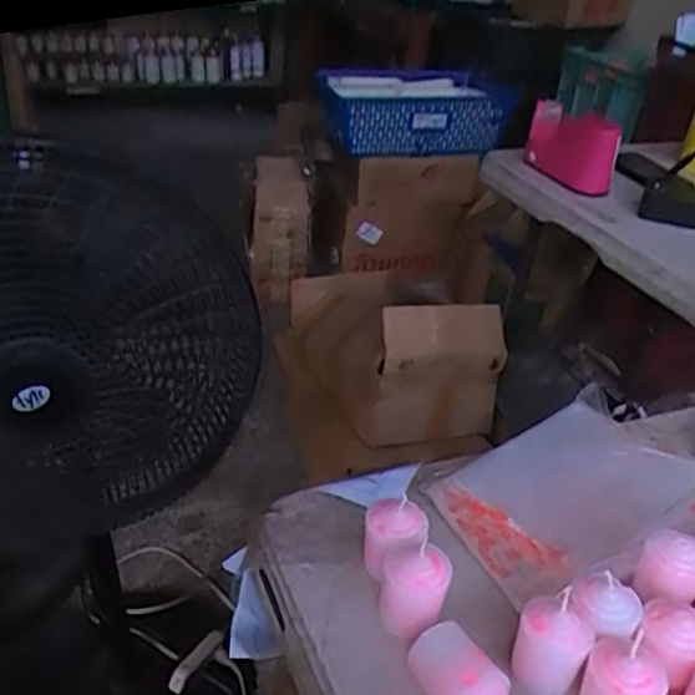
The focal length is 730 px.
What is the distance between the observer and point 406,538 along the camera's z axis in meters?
0.435

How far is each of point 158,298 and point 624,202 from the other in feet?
2.508

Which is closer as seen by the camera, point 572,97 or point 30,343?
point 30,343

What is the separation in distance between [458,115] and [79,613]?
160.1 cm

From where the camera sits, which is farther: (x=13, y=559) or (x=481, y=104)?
(x=481, y=104)

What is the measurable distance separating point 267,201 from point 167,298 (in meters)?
1.471

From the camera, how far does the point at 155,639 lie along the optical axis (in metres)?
1.205

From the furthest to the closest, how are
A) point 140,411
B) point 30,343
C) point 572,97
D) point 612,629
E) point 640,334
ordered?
point 572,97 → point 640,334 → point 140,411 → point 30,343 → point 612,629

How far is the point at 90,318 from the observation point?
65.6 centimetres

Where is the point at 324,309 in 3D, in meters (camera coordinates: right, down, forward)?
(-0.055, -0.090, 1.731)

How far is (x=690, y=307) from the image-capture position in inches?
35.86

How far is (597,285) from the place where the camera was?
2012 mm

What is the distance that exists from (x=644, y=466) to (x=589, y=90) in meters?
1.784

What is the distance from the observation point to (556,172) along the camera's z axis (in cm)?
117.7

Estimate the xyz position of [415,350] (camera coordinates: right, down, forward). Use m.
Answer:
(0.126, 0.006, 1.352)

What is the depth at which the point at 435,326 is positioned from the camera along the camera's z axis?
4.437 ft

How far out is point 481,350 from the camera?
1.406 m

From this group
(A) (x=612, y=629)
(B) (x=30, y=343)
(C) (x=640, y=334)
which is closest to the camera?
(A) (x=612, y=629)

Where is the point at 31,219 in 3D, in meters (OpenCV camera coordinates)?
(-0.261, -0.105, 0.603)

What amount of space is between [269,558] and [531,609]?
166mm

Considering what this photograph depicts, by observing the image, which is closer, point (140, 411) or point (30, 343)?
point (30, 343)

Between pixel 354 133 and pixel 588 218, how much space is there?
1.143m

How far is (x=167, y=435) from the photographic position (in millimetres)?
752
